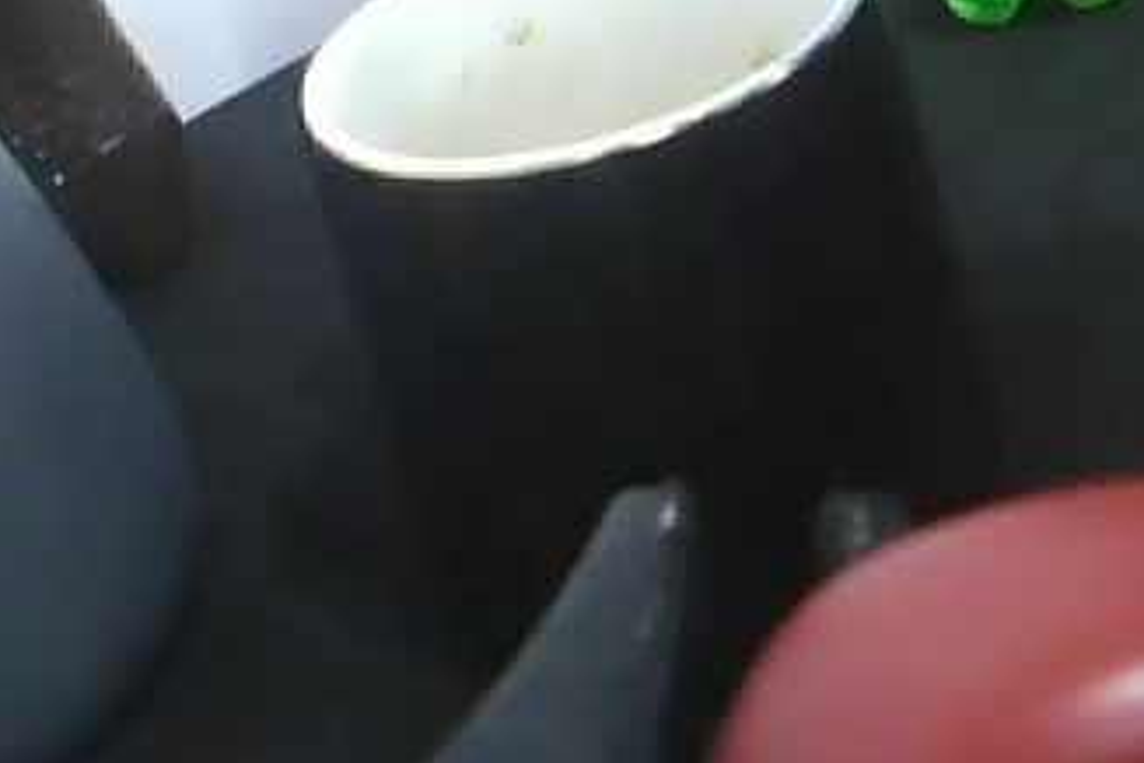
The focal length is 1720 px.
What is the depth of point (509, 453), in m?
0.215
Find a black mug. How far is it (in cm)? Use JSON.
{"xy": [631, 204], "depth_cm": 20.0}
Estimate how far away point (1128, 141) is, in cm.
32.8
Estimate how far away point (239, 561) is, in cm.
27.5
